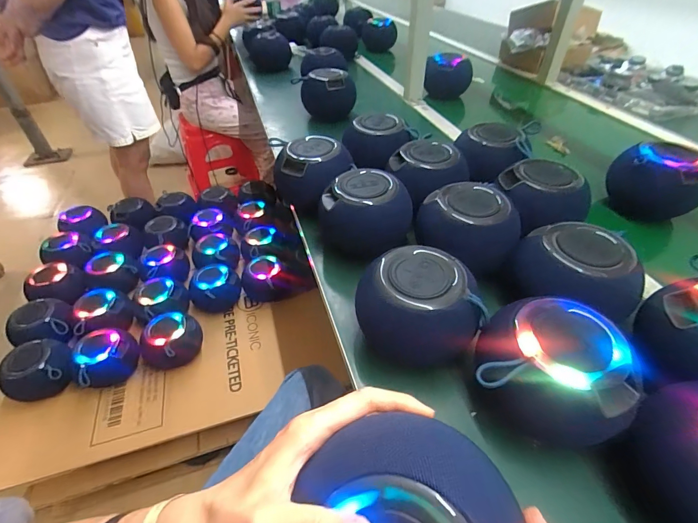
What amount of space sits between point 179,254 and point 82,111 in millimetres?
599

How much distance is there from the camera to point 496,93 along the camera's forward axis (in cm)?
125.2

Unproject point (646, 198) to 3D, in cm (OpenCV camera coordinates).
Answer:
(48.3, -10.3, 58.5)

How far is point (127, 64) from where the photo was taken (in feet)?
3.904

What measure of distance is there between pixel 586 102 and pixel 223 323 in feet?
3.842

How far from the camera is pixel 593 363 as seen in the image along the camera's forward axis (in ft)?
0.986

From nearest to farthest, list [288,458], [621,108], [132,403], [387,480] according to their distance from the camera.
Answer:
[387,480] < [288,458] < [132,403] < [621,108]

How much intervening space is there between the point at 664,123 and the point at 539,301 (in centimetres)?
87.8

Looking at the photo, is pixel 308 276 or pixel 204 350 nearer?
pixel 204 350

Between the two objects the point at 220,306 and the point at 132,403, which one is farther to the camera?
the point at 220,306

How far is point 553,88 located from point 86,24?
1396mm

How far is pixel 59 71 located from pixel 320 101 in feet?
2.685

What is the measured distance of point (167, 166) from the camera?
7.070ft

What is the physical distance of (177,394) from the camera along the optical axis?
810 millimetres

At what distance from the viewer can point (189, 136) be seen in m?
1.627

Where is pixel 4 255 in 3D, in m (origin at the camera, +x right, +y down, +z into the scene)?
(-1.690, -0.031, 1.770)

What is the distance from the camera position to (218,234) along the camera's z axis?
41.87 inches

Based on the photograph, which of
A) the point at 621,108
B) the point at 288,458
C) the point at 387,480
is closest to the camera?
the point at 387,480

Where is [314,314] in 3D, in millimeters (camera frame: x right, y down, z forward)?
(-88, 138, 928)

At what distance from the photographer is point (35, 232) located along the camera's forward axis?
6.046 feet

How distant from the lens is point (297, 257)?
101.4 centimetres

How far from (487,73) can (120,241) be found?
53.73 inches

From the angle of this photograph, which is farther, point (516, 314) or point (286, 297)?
point (286, 297)
